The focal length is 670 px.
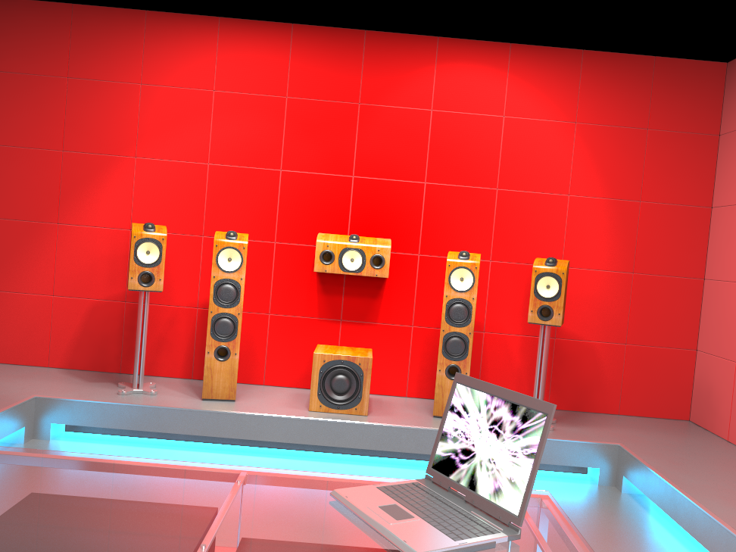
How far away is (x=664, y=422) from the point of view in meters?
4.61

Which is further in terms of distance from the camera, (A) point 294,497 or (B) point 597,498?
(B) point 597,498

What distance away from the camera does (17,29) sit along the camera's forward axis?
4579 millimetres

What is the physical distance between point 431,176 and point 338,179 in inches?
25.1

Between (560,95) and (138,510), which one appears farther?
(560,95)

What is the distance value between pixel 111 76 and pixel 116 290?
1461 mm

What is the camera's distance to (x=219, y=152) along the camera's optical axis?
462 centimetres

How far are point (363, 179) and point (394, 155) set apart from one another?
27 cm

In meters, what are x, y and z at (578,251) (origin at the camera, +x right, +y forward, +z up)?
(1.46, 4.66, 0.17)

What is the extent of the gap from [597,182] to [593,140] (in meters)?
0.29

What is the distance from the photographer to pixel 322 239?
14.5ft

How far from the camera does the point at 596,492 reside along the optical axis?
3.79 meters

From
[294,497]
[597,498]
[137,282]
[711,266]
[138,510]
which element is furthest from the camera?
[711,266]

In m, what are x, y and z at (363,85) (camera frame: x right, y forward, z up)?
(-0.03, 4.60, 1.31)

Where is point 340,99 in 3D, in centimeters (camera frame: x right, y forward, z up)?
(-19, 461, 121)

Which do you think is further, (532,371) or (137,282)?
(532,371)

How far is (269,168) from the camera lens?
4.62 metres

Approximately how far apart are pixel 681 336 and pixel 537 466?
3.77m

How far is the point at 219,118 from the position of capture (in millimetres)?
4608

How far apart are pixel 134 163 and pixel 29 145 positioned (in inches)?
28.5

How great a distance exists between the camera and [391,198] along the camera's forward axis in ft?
15.2

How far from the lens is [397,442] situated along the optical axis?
3.91 m

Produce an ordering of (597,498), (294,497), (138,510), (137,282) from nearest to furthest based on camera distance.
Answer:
(138,510), (294,497), (597,498), (137,282)
